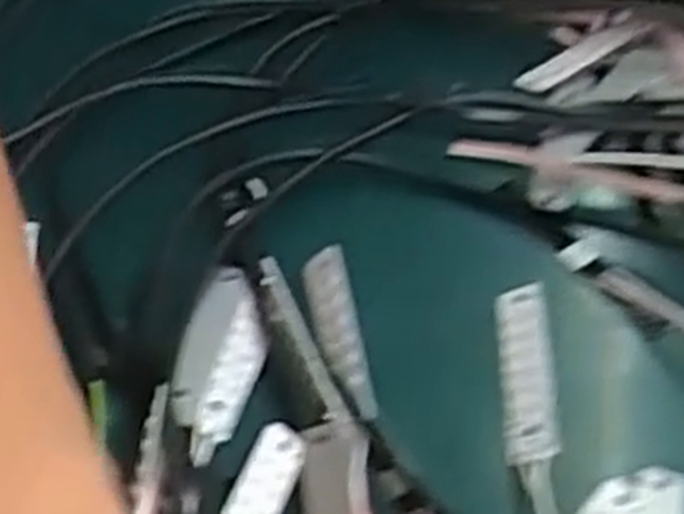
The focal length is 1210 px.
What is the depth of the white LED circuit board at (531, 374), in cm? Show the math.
Edges: (519, 286), (533, 465)
True size ≈ 4.9 cm
Apparent size = √((533 - 519)² + (465 - 286)²) = 180 px
Depth = focal length × true size / apparent size = 1210 × 4.9 / 180 = 32.9 cm
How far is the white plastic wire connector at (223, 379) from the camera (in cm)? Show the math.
Edges: (254, 292), (188, 451)
True size ≈ 4.7 cm
Apparent size = √((254 - 188)² + (451 - 292)²) = 172 px
Depth = focal length × true size / apparent size = 1210 × 4.7 / 172 = 33.1 cm
